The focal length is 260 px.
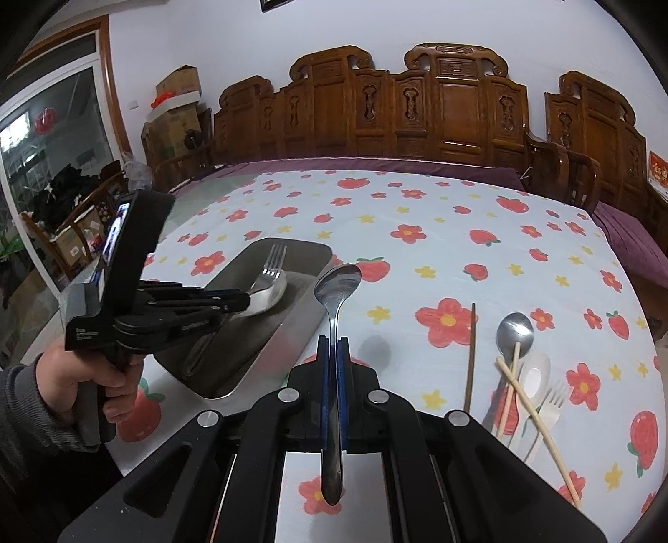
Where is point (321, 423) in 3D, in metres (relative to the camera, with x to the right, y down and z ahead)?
(-0.003, 0.043, 0.070)

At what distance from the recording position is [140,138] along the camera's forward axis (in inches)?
57.55

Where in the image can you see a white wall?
[250, 37]

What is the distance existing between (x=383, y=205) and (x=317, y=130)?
1.113 metres

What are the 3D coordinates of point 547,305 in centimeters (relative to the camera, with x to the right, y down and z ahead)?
(26.7, 2.9, 23.6)

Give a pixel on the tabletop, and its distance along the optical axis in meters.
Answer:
(438, 200), 0.474 meters

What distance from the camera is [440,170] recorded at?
0.943m

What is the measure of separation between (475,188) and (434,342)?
458mm

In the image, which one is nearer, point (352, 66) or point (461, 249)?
point (461, 249)

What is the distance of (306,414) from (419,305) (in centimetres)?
22.9

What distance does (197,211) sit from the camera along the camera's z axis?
65.6cm

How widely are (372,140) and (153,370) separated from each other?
1334 millimetres

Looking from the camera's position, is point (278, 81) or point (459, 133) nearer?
point (459, 133)

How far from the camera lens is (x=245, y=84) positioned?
133.8 centimetres

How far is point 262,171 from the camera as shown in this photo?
1.297 m

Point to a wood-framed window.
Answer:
(45, 138)

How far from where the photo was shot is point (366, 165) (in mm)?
1092

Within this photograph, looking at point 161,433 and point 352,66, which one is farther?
point 352,66

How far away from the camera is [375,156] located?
120.6 cm

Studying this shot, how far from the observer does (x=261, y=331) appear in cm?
27.4
